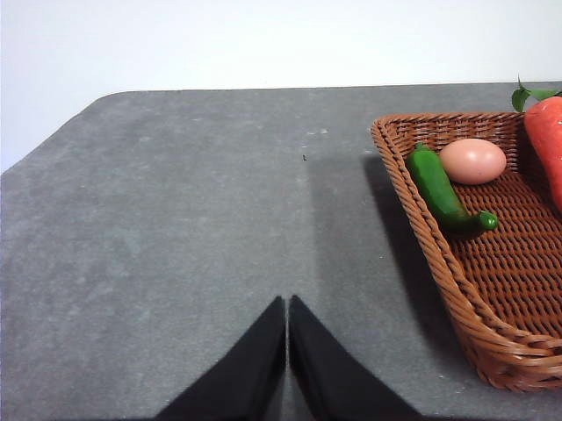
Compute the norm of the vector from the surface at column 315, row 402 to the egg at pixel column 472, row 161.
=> Close to 33.8cm.
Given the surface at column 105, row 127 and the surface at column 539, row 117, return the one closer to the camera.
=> The surface at column 539, row 117, by the look of it.
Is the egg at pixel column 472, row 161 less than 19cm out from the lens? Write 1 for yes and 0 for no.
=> 0
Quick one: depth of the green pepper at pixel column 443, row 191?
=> 32.6cm.
